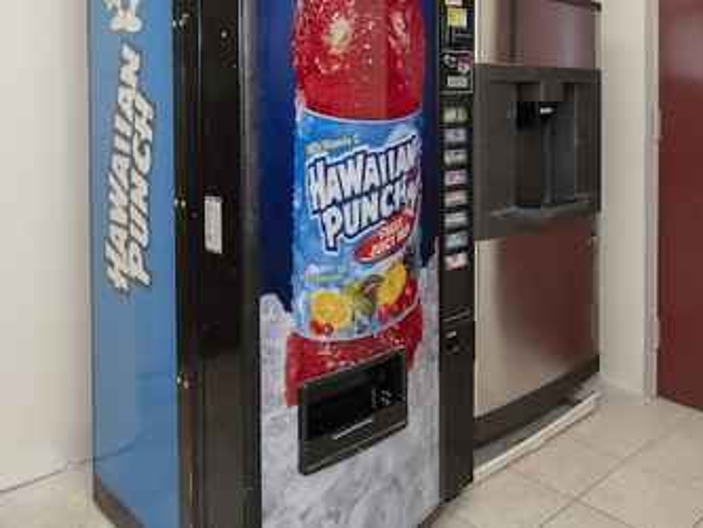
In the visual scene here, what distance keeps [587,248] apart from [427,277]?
1084mm

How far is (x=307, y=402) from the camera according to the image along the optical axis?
161cm

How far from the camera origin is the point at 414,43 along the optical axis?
1.72 meters

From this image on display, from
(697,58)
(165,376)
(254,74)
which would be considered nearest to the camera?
(254,74)

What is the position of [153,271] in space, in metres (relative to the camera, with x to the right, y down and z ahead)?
(-0.43, 0.02, 1.76)

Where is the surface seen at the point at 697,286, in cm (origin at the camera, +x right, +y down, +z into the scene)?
(121, 8, 263)

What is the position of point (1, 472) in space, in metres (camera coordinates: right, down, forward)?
(-0.95, 0.57, 2.25)

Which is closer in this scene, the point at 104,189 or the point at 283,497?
the point at 283,497

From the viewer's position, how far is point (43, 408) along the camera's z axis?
2.33 m

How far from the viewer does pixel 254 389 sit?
5.01 ft

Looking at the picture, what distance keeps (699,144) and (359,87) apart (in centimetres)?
150

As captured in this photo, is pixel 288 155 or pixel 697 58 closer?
pixel 288 155

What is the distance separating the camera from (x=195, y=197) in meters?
1.57

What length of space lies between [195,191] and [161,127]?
7.6 inches

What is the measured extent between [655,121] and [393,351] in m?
1.53

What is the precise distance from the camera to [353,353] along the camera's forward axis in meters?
1.66

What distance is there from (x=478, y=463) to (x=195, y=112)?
4.44 ft

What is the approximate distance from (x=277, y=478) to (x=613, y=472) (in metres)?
1.17

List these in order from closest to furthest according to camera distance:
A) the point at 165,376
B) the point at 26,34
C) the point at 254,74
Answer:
the point at 254,74, the point at 165,376, the point at 26,34

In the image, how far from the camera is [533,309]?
2461 mm

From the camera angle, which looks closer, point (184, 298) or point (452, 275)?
point (184, 298)

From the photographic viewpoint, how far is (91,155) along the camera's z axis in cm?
206

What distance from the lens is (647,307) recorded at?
111 inches
